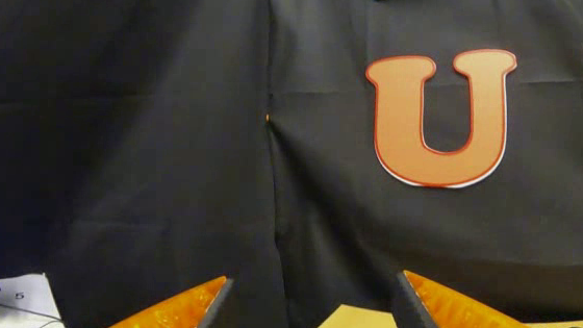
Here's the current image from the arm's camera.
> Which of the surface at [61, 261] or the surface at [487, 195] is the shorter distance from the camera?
surface at [487, 195]
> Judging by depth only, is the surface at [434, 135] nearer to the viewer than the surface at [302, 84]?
Yes.
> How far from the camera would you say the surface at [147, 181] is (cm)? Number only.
71.7
